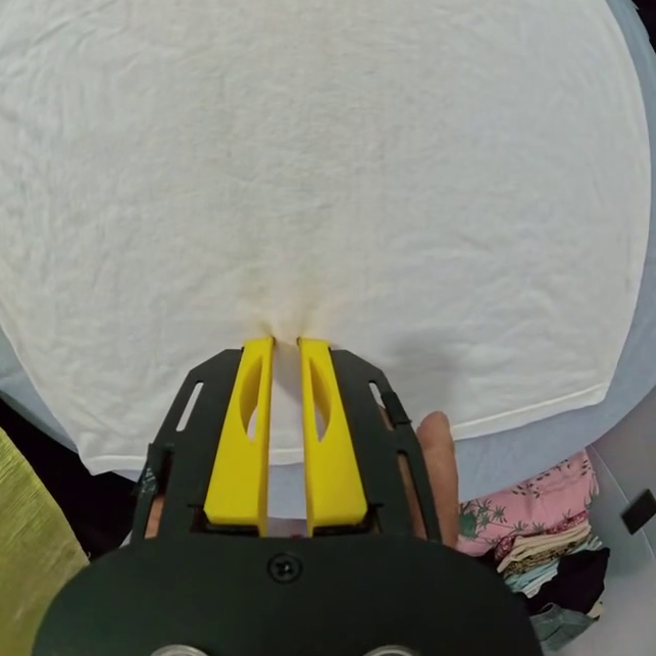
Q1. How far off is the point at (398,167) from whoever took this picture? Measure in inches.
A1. 4.5 in

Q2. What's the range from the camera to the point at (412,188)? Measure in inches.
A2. 4.6 in

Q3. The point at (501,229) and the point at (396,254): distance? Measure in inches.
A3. 2.3 in

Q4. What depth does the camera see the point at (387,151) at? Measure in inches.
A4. 4.4 in

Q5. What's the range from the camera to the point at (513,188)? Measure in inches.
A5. 4.6 in

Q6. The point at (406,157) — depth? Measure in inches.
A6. 4.4 in

